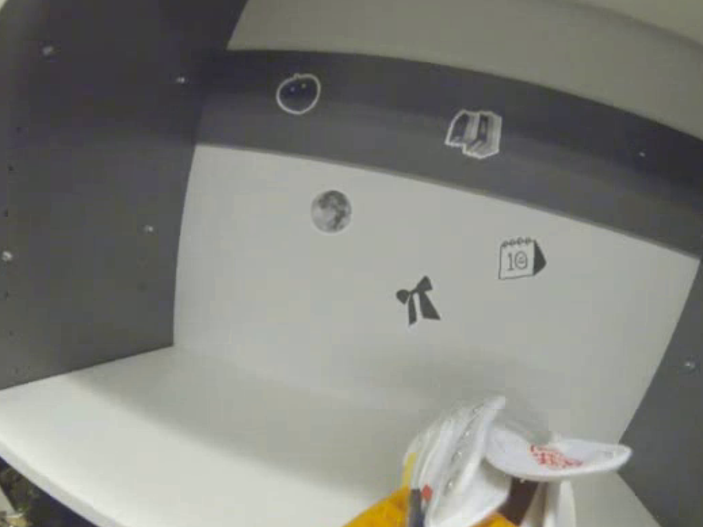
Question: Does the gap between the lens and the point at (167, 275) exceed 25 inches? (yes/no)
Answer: No

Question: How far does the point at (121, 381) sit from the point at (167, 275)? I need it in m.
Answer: It comes to 0.140 metres.

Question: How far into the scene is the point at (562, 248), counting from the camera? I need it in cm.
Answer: Around 34.0 centimetres.

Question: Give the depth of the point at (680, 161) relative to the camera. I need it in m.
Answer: It's about 0.295 metres away.

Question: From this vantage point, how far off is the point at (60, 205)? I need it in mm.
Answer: It's 262 millimetres away.

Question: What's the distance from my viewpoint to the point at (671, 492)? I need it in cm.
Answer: I'd say 21.4 centimetres.

